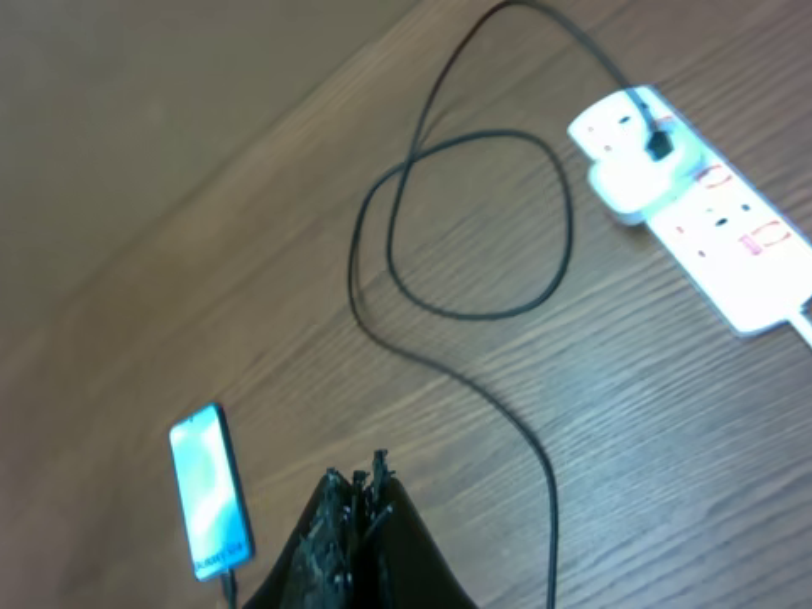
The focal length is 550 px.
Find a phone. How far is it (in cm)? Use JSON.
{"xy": [210, 489], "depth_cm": 54.9}
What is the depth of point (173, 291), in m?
0.668
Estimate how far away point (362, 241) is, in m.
0.542
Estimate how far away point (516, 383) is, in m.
0.432
